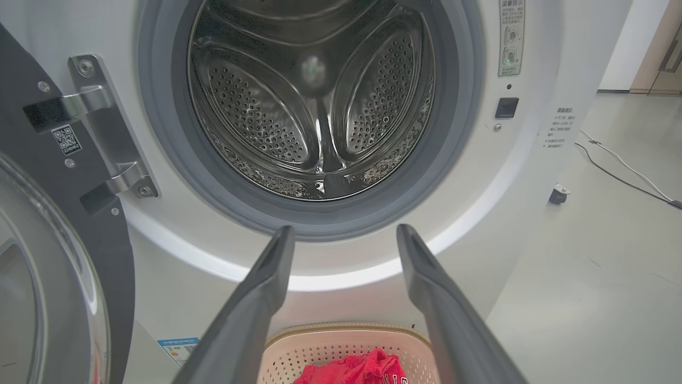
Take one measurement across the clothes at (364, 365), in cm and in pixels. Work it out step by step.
Physical span ≈ 12.3 cm
Edge pixels: (306, 365), (401, 365)
Apparent span = 401 − 306 = 95 px
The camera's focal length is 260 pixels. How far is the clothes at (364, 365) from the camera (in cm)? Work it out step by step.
Distance from the camera = focal length × physical span ÷ apparent span = 260 × 12.3 ÷ 95 = 33.7 cm
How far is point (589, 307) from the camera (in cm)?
60.5
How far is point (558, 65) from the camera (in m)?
0.225
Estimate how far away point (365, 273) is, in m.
0.291
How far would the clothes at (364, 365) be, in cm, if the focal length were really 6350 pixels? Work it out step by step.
Distance from the camera = focal length × physical span ÷ apparent span = 6350 × 12.3 ÷ 95 = 822.2 cm
